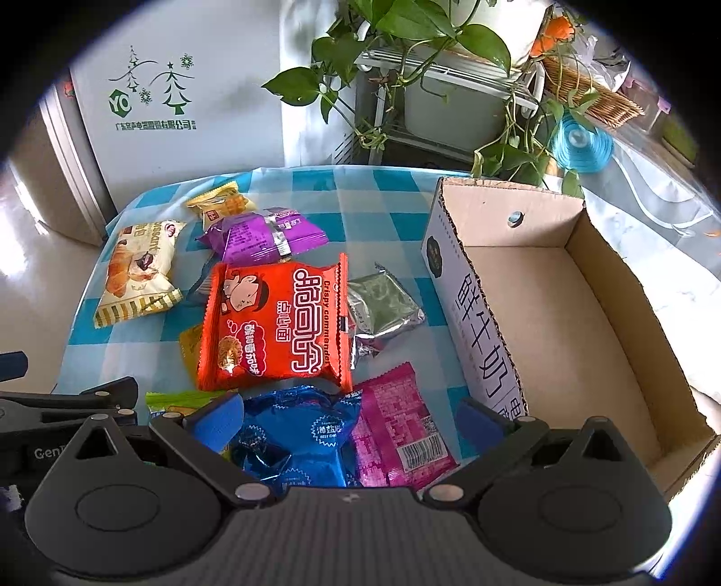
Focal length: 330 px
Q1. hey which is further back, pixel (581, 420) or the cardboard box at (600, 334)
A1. The cardboard box at (600, 334) is the more distant one.

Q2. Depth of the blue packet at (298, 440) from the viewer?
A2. Roughly 16.0 centimetres.

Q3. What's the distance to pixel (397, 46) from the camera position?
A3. It's 33.9 centimetres away.

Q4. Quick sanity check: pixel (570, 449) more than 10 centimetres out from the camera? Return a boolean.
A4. false

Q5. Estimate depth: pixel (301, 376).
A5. The depth is 20.2 centimetres.

